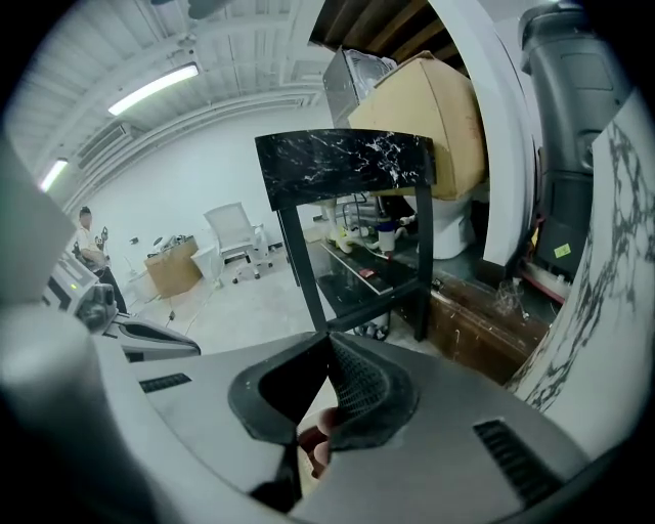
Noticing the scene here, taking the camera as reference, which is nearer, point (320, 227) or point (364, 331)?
point (364, 331)

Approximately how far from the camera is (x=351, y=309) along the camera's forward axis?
1.609ft

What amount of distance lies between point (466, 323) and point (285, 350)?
0.651 m

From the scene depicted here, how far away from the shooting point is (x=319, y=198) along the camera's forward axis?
316 millimetres

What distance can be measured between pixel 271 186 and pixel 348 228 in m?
0.758

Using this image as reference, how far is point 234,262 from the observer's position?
102.15 inches

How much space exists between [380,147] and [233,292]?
6.021 feet

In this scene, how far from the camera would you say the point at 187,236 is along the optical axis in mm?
2237

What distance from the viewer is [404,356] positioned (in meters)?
0.070

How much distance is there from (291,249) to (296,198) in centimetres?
11.2

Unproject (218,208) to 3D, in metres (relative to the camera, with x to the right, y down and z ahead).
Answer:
(-1.161, -0.502, 1.390)

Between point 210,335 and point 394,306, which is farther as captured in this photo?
point 210,335

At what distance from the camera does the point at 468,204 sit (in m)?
0.675

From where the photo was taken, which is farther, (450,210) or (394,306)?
(450,210)

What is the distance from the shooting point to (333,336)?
9.9cm

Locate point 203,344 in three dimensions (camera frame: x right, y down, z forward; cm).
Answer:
(-92.3, 64.9, 85.9)

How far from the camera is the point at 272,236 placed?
2800 millimetres

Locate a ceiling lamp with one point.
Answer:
[154,88]
